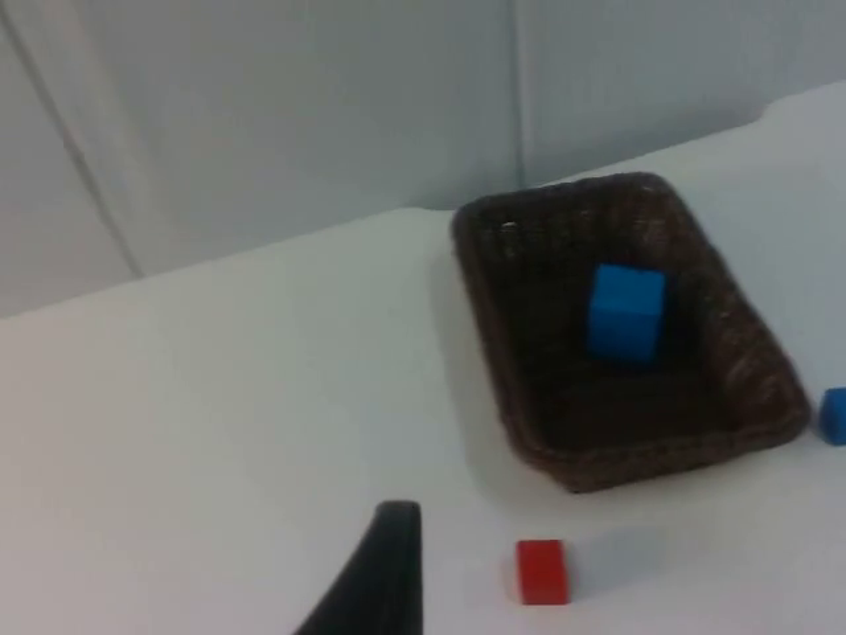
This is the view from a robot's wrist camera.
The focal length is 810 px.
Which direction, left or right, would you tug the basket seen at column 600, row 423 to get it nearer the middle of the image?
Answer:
left
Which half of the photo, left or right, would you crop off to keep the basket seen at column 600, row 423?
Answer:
left
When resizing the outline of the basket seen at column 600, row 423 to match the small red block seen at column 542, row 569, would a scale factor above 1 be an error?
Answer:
yes
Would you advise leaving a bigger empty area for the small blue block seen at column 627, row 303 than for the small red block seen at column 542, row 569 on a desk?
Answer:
yes
